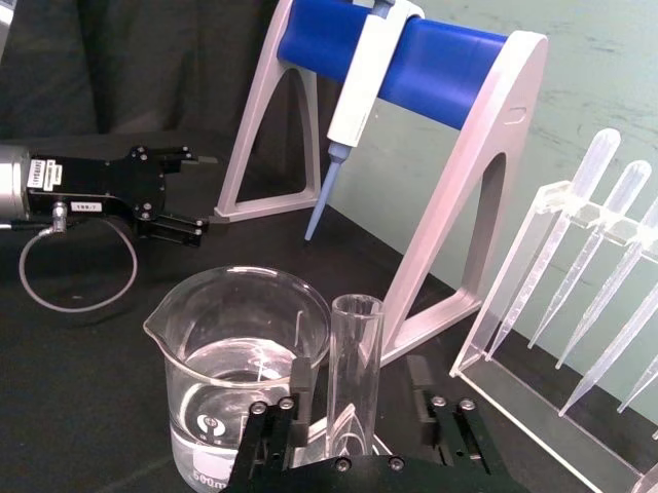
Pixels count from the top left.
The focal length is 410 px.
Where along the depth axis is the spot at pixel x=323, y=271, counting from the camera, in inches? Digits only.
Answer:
19.1
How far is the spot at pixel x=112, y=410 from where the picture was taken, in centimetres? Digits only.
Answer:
29.1
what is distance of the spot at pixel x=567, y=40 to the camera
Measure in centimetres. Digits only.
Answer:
58.5
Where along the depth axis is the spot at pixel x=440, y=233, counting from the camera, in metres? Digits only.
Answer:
0.310
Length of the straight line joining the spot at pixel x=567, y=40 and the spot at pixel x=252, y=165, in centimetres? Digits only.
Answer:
51.7
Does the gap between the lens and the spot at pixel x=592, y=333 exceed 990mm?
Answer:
no
